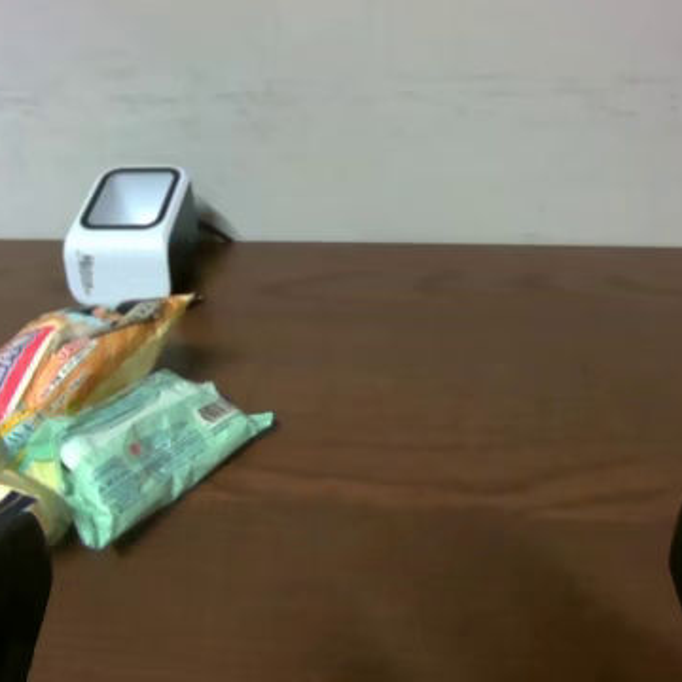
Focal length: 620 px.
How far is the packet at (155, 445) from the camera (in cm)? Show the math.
Physical span ≈ 6.5 cm
Edge pixels: (121, 394), (186, 492)
Span in the image = √((186 - 121)² + (492 - 394)²) = 118 px
Distance = focal length · physical span / span in the image = 620 · 6.5 / 118 = 34.2 cm
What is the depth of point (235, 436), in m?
0.350
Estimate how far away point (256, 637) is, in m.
0.257
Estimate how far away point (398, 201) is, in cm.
59.1
